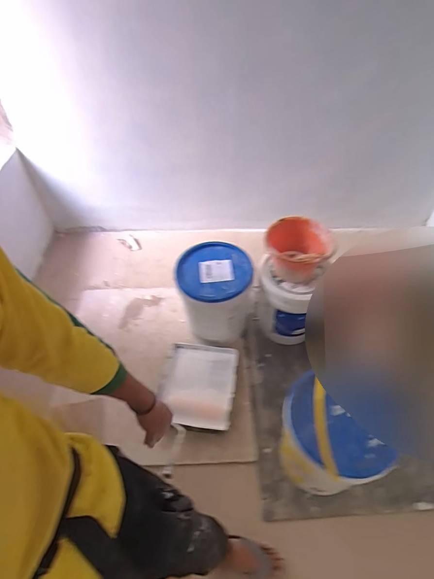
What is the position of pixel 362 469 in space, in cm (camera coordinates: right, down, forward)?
(37.6, 46.3, 87.7)

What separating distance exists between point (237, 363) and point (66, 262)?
1.182m

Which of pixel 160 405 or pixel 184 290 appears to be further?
pixel 184 290

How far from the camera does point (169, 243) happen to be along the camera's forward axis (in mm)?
2021

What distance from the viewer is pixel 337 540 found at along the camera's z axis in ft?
3.580

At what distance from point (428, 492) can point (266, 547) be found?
59.5cm

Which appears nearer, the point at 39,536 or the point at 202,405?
the point at 39,536

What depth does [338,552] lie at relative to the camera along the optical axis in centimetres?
107.0

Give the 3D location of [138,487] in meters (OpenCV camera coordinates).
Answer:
(-0.115, 0.292, 0.501)

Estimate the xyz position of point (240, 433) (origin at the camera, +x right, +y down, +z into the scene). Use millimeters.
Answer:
(90, 547, 1299)

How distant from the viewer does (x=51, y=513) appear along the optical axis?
332 millimetres

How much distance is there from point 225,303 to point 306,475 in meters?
0.650

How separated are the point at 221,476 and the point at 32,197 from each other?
170.9 centimetres

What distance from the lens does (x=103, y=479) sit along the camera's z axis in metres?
0.438

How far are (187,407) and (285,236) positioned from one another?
774 mm

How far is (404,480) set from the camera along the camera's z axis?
1.201m

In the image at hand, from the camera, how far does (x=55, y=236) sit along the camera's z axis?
7.152ft

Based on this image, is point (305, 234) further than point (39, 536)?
Yes

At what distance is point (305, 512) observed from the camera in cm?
114.3

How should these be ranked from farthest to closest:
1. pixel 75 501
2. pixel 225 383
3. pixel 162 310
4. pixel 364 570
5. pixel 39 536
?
pixel 162 310
pixel 225 383
pixel 364 570
pixel 75 501
pixel 39 536

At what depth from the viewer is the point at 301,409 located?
102.1 centimetres

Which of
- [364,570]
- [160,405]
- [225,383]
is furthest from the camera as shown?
[225,383]

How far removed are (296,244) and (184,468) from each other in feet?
3.122
